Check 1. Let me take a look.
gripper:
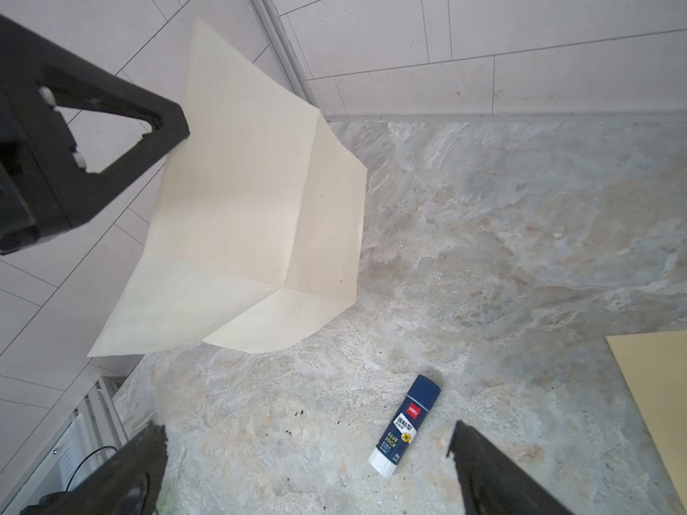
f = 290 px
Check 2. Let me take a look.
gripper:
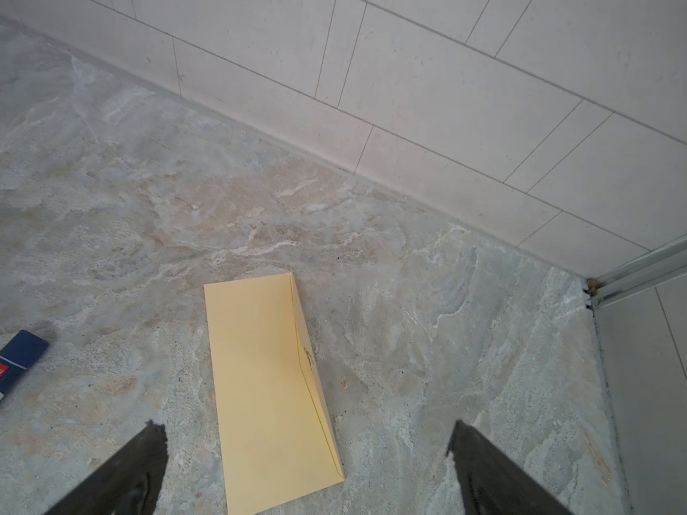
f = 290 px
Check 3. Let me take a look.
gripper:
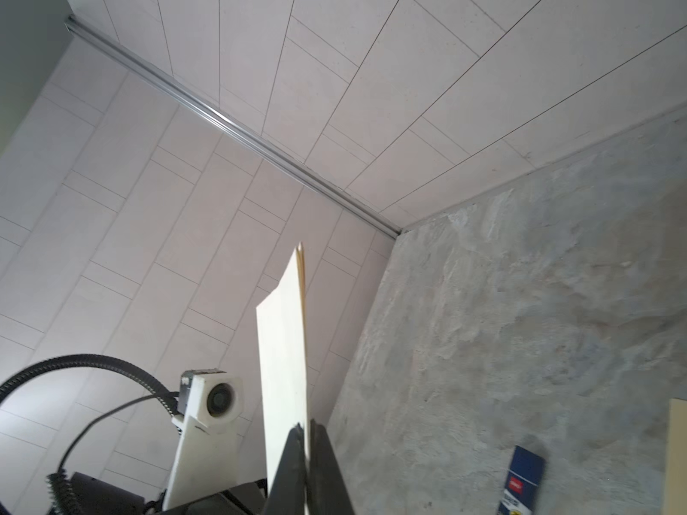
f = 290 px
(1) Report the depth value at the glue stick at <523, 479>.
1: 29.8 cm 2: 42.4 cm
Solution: 1
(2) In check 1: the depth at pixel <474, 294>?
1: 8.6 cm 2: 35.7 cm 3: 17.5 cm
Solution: 2
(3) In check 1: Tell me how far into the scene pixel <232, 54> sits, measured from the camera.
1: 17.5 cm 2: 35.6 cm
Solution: 1
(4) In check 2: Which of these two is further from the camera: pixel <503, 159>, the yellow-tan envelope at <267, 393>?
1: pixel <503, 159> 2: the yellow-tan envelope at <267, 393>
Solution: 1
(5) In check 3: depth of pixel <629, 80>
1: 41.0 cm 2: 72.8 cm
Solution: 1
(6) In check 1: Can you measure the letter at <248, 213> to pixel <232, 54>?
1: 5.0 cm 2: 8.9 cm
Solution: 2
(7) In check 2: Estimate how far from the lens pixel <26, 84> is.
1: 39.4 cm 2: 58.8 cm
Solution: 1
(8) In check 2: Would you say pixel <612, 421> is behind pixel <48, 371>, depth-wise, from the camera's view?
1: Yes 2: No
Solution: 1
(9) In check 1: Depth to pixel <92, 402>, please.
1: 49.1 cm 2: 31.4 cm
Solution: 1
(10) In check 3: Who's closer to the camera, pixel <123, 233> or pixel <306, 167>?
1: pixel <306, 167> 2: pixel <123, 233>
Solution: 2
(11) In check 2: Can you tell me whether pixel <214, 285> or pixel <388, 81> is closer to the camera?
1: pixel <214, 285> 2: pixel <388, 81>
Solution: 1
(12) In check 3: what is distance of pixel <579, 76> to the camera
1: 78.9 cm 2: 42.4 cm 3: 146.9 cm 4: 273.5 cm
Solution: 2
